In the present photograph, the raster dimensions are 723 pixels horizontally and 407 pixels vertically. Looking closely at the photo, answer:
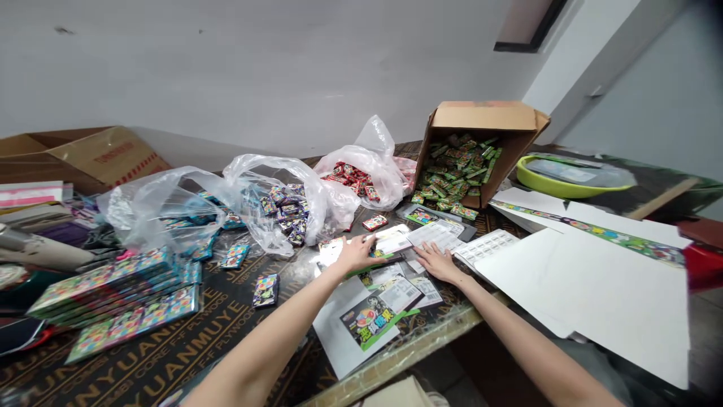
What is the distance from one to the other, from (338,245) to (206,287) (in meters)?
0.357

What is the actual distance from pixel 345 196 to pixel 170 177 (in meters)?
0.444

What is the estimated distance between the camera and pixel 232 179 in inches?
19.87

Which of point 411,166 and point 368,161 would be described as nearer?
point 368,161

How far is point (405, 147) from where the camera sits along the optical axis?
1.269m

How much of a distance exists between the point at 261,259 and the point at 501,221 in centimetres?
82.5

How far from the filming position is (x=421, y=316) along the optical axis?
15.36 inches

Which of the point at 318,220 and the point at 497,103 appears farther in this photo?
the point at 497,103

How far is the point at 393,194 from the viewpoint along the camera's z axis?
64.6 centimetres

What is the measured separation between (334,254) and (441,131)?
729 millimetres

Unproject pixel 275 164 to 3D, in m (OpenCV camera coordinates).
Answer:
(-0.276, -0.154, 0.542)

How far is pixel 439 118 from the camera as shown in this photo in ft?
1.769

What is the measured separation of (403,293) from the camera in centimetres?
42.5

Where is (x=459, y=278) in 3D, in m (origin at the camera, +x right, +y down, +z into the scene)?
(0.210, 0.226, 0.396)

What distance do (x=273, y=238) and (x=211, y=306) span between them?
231mm

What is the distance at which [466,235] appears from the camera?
0.579 m

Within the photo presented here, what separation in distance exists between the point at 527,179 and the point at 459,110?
54.8 centimetres

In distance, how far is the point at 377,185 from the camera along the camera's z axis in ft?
2.137

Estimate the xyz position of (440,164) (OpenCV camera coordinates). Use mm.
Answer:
(355, -234, 838)

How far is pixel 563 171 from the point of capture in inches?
28.70

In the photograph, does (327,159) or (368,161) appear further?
(327,159)
